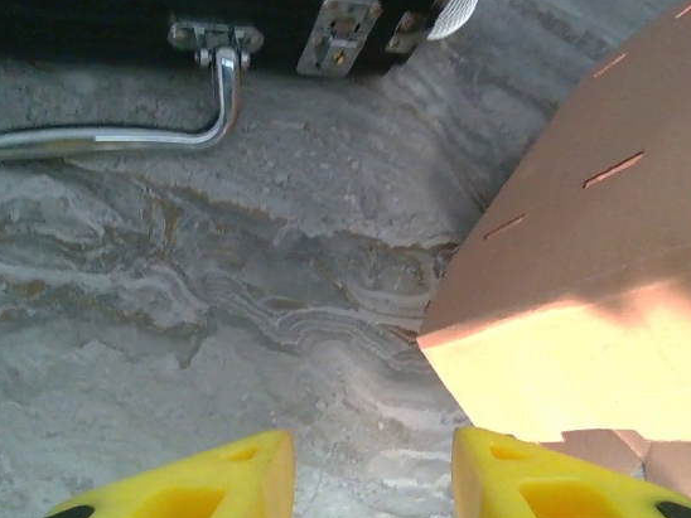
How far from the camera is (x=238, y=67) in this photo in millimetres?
191

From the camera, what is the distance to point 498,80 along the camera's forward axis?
0.305m

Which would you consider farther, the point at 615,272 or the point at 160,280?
the point at 160,280

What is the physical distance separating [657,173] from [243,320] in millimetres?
136

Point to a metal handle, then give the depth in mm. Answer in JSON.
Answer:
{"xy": [107, 132], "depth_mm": 177}

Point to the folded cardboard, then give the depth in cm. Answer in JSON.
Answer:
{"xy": [610, 281], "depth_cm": 10.7}

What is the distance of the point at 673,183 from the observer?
114 millimetres

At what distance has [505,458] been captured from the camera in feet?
0.250

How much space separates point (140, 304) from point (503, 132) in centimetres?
21.8

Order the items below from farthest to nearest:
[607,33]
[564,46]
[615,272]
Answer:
1. [607,33]
2. [564,46]
3. [615,272]

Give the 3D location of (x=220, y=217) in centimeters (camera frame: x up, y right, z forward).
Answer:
(1.6, -4.8, 19.1)

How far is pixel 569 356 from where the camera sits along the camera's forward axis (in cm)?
12.3

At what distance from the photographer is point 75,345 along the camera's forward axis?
0.504 ft

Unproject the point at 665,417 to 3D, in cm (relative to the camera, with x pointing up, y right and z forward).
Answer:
(-3.8, 7.7, 11.4)

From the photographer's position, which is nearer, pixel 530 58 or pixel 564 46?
pixel 530 58

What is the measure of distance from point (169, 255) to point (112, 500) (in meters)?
0.121

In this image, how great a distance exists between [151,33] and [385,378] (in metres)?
0.154

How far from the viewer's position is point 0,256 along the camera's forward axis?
15.6 cm

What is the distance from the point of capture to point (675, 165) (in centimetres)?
11.9
